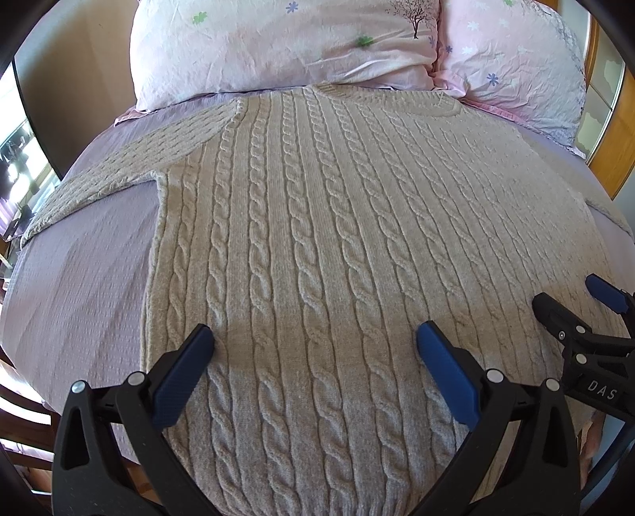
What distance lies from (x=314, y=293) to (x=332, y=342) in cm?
2.8

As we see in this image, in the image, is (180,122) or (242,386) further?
(180,122)

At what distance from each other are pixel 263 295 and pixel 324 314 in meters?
0.03

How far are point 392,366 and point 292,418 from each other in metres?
0.05

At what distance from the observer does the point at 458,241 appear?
143mm

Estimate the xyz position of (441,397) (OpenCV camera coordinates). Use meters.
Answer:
(0.062, 0.068, 0.095)

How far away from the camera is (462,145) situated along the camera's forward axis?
0.21 meters

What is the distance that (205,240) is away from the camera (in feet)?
0.48

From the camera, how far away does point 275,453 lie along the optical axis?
0.08 m

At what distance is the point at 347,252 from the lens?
0.14m

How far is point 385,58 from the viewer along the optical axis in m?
0.26

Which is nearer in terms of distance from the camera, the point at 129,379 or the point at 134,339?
the point at 129,379

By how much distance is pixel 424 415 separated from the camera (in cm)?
9.1

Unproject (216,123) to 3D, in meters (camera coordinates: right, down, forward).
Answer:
(-0.115, -0.158, 0.233)

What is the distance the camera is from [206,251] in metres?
0.14

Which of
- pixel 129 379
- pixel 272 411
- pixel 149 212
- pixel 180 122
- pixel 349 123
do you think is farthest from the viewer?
pixel 180 122

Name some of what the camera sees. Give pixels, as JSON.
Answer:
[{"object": "bed", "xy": [79, 286]}]

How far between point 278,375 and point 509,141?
38.2cm
